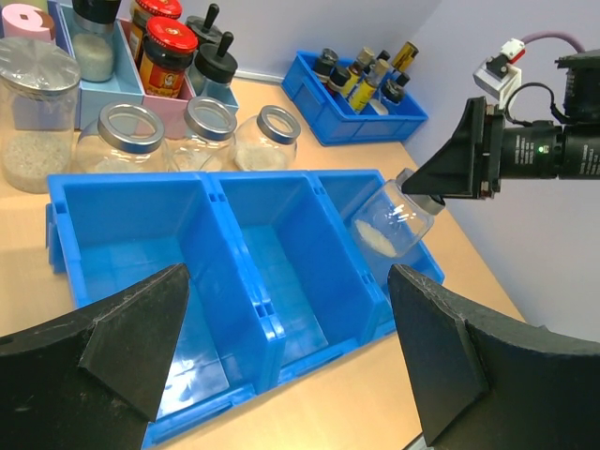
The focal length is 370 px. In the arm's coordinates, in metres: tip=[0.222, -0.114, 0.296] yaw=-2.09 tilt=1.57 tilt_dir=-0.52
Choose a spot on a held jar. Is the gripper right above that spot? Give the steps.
Held jar: at (394, 220)
Going straight down, the gripper lands at: (149, 415)
Error right in the image ≈ 0.203 m
Error up in the image ≈ 0.203 m
Image right, in the arm's axes = (cos(yaw), sin(yaw)) = (cos(-2.09), sin(-2.09)) = (-0.496, -0.868)
Image up, in the arm's axes = (-sin(yaw), cos(yaw)) = (0.868, -0.496)
Move = error right × image right + error up × image up = 0.203 × (-0.496, -0.868) + 0.203 × (0.868, -0.496) = (0.076, -0.277) m
Goal = tip + move = (0.222, -0.114) + (0.076, -0.277) = (0.298, -0.391) m
Length of the move = √(0.076² + (-0.277)²) = 0.287 m
Lined up (within 0.02 m)? 0.287 ≥ 0.02, so no
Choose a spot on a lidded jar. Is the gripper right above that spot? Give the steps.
Lidded jar: at (36, 103)
Going straight down, the gripper lands at: (149, 415)
Error right in the image ≈ -0.176 m
Error up in the image ≈ 0.211 m
Image right, in the arm's axes = (cos(yaw), sin(yaw)) = (cos(-2.09), sin(-2.09)) = (-0.496, -0.868)
Image up, in the arm's axes = (-sin(yaw), cos(yaw)) = (0.868, -0.496)
Move = error right × image right + error up × image up = -0.176 × (-0.496, -0.868) + 0.211 × (0.868, -0.496) = (0.270, 0.048) m
Goal = tip + move = (0.222, -0.114) + (0.270, 0.048) = (0.492, -0.066) m
Length of the move = √(0.270² + 0.048²) = 0.274 m
Lined up (within 0.02 m)? 0.274 ≥ 0.02, so no
